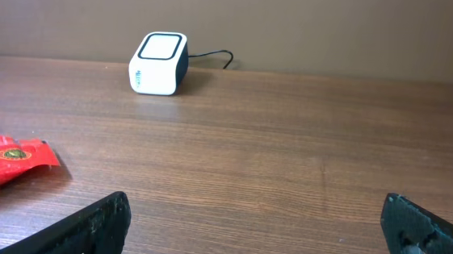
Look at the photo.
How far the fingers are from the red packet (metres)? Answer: 0.344 m
